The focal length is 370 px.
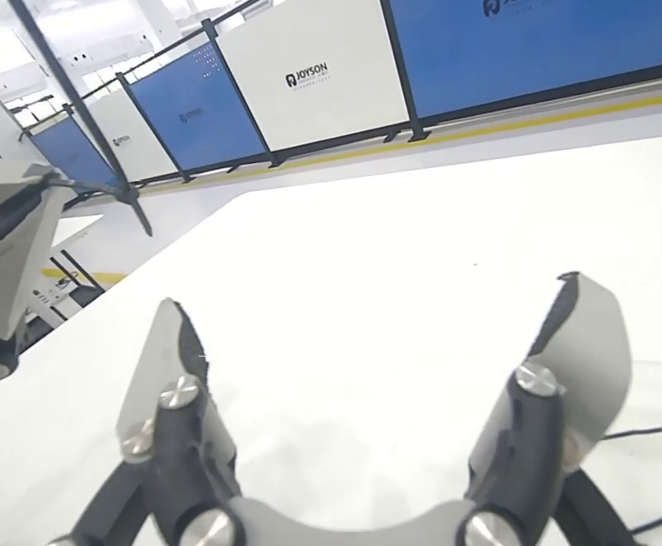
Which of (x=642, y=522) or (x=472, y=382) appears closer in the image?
(x=642, y=522)

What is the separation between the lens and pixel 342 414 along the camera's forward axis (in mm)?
258

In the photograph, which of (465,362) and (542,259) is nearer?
(465,362)

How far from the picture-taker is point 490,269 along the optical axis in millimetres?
305

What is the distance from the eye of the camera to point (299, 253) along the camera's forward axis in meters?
0.462

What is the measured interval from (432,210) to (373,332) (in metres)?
0.188

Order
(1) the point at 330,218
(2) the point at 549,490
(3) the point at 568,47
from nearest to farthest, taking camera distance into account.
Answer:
(2) the point at 549,490 → (1) the point at 330,218 → (3) the point at 568,47

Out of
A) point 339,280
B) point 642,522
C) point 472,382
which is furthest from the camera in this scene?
point 339,280

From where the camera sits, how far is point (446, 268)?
1.088ft

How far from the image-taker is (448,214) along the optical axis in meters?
0.401

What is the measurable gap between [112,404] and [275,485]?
217 millimetres

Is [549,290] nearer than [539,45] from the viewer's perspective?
Yes

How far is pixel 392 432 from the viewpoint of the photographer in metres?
0.229

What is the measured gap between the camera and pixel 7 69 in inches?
169.44

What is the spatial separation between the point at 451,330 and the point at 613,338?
0.678 feet

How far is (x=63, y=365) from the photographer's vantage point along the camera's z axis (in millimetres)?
468

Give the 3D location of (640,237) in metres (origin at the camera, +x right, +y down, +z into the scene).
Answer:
(0.246, -0.028, 0.258)

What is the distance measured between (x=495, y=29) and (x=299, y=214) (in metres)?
1.421

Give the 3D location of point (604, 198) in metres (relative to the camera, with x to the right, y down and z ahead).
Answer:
(0.258, -0.070, 0.312)

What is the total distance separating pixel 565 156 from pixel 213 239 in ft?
1.646

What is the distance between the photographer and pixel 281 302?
15.52 inches

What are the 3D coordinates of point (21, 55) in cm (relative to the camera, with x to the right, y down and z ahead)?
(-311.9, -223.0, 434.1)
